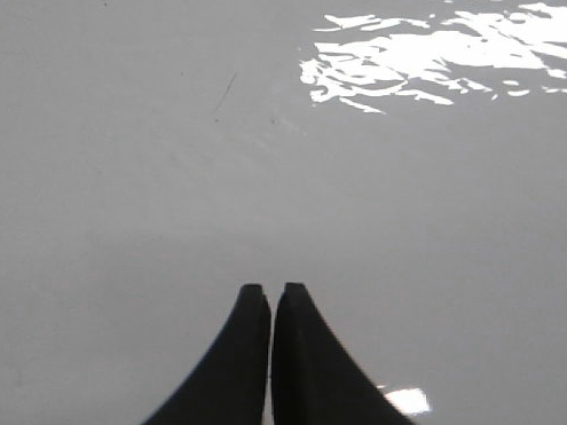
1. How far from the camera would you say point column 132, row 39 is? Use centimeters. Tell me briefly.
Seen from the camera, point column 132, row 39 lies at a depth of 20.7 cm.
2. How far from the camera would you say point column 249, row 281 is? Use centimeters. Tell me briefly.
Seen from the camera, point column 249, row 281 lies at a depth of 18.7 cm.
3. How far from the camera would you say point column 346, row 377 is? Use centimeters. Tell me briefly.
Seen from the camera, point column 346, row 377 lies at a depth of 8.3 cm.
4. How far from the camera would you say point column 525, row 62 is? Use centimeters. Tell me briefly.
Seen from the camera, point column 525, row 62 lies at a depth of 19.4 cm.
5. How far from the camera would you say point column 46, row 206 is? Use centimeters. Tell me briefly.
Seen from the camera, point column 46, row 206 lies at a depth of 19.7 cm.
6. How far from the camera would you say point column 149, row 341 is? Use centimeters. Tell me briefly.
Seen from the camera, point column 149, row 341 lies at a depth of 18.6 cm.
